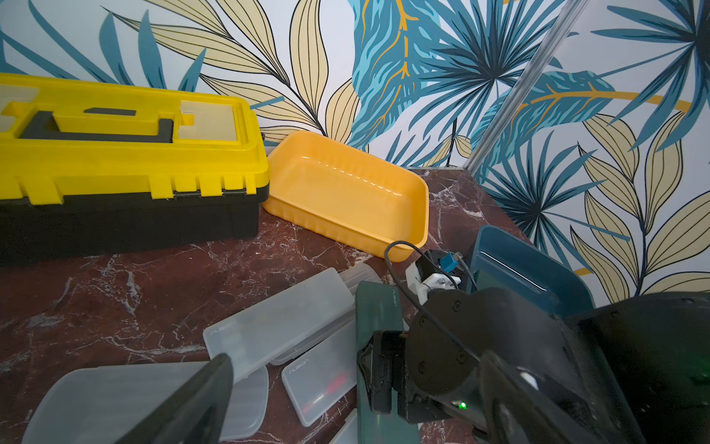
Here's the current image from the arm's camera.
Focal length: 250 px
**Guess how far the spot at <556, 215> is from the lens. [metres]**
0.699 metres

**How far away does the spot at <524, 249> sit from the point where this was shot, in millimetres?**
564 millimetres

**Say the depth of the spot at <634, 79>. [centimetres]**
54.1 centimetres

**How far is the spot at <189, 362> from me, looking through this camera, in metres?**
0.316 metres

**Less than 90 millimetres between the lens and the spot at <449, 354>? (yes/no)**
no

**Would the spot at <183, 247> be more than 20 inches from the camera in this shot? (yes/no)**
no

